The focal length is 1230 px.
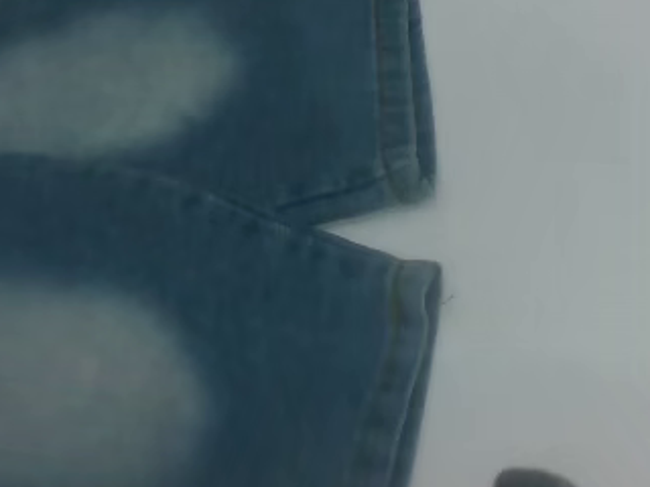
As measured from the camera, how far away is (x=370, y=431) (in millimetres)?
475

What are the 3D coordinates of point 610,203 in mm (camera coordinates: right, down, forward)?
(124, -17, 536)

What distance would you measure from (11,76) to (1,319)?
0.513 ft

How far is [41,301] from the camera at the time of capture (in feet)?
1.72

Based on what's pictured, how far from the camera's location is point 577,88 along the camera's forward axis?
582 mm

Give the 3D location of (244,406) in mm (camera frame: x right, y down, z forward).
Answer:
(-32, 64, 487)

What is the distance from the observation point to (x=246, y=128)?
581mm

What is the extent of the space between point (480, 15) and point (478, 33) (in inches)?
0.53

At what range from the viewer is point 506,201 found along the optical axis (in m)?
0.54

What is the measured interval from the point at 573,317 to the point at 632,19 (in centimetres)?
18.2

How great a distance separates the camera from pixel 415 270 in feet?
1.70

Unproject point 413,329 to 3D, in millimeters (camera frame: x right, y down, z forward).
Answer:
(36, 35, 502)

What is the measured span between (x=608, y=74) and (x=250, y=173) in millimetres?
176

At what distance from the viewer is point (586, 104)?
1.885 ft

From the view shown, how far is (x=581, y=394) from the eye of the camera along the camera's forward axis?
1.571 ft

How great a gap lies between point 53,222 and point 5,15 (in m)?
0.16

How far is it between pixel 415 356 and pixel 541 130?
0.14 meters

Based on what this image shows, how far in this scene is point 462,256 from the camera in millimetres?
527

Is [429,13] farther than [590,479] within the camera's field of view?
Yes
